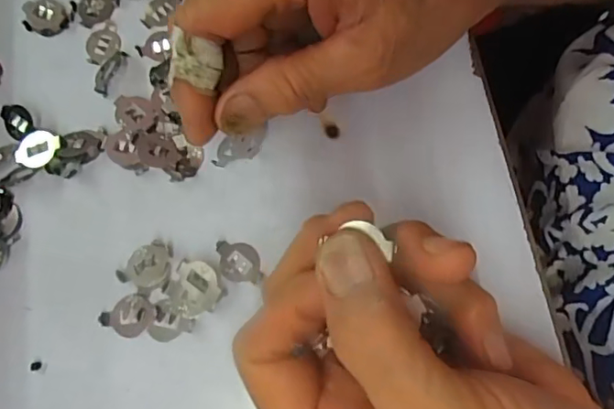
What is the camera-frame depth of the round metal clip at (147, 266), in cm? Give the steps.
Edge pixels: (115, 272), (171, 271)
True size across the line of sight ≈ 2.3 cm
Size in the image = √((171 − 115)² + (272 − 271)²) = 56 px
Focal length ≈ 550 px
Depth = focal length × true size ÷ size in the image = 550 × 2.3 ÷ 56 = 22.6 cm
